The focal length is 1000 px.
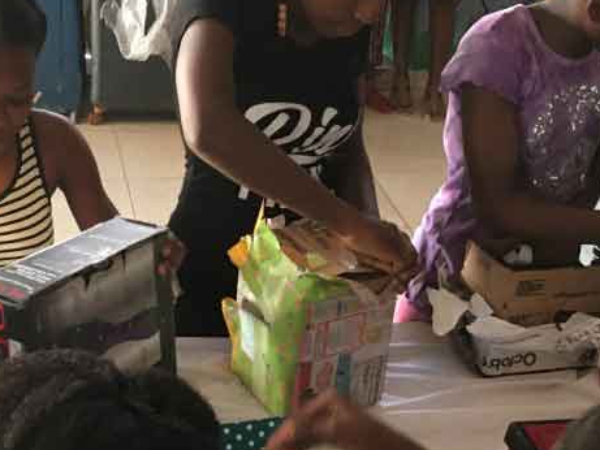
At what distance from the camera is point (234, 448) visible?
130cm

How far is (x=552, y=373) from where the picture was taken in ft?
5.28

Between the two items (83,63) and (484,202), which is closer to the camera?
(484,202)

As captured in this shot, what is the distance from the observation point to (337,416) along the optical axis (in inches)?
47.2

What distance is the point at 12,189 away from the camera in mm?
1647

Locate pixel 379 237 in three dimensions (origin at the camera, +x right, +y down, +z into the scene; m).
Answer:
(0.11, 0.02, 1.44)

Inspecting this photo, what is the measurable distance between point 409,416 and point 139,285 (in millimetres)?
468

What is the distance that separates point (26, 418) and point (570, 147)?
1.21 metres

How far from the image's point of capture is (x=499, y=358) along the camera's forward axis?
158 cm

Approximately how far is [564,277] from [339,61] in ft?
1.69

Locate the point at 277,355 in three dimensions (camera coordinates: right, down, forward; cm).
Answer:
(-3, 18, 138)

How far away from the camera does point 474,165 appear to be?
66.0 inches

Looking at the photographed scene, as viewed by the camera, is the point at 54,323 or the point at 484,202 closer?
the point at 54,323

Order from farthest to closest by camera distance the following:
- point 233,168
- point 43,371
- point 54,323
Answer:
point 233,168
point 54,323
point 43,371

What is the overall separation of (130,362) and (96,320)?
0.09m

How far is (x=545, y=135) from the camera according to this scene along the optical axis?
170 centimetres

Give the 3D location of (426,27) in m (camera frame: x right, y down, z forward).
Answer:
(0.67, -1.05, 5.39)

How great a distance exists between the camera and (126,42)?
180 inches

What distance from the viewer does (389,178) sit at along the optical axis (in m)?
4.45

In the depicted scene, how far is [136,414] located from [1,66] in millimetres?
872

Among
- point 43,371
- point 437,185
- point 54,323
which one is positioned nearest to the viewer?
point 43,371

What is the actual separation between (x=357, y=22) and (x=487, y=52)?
22 cm
